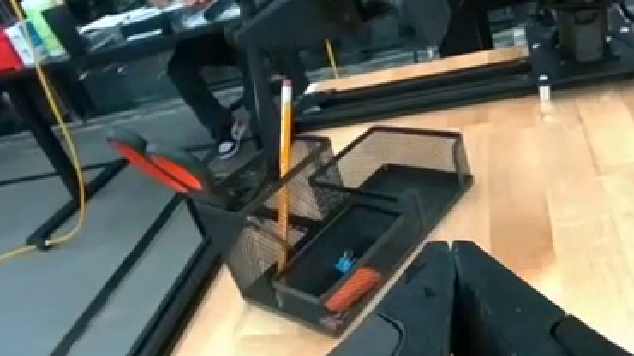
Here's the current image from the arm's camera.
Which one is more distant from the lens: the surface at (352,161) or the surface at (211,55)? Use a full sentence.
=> Comparing the surface at (352,161) with the surface at (211,55), the object at greater depth is the surface at (211,55).
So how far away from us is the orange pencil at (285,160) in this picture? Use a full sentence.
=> The photo places the orange pencil at (285,160) at a depth of 0.45m.
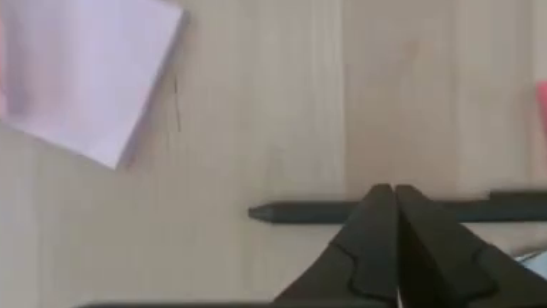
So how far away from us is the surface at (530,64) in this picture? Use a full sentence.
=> The photo places the surface at (530,64) at a depth of 0.18m.
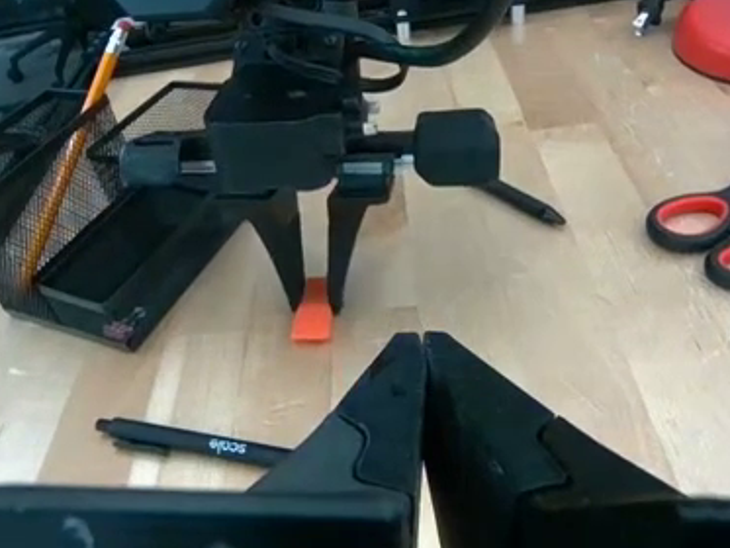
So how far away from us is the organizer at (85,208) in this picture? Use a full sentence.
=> The photo places the organizer at (85,208) at a depth of 0.39m.
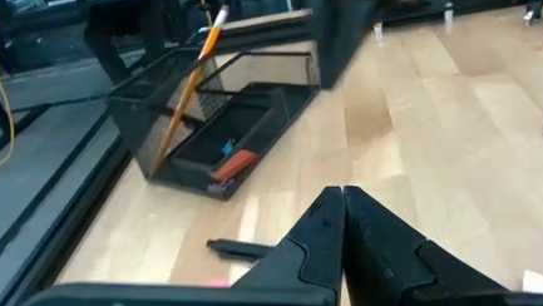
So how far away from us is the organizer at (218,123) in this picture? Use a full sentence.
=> The photo places the organizer at (218,123) at a depth of 0.43m.
